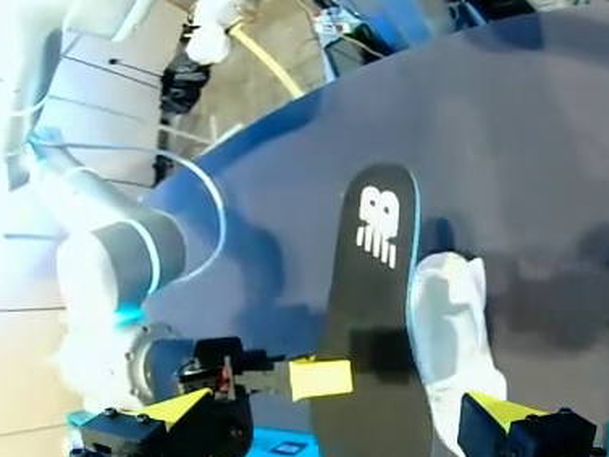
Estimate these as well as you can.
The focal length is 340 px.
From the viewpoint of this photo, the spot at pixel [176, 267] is 0.416 m away.
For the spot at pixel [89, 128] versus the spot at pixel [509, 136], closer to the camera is the spot at pixel [509, 136].
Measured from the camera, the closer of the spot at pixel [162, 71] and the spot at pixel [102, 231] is the spot at pixel [102, 231].
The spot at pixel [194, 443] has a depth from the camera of 0.084 m.
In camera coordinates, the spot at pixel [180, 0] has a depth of 2.309 m.
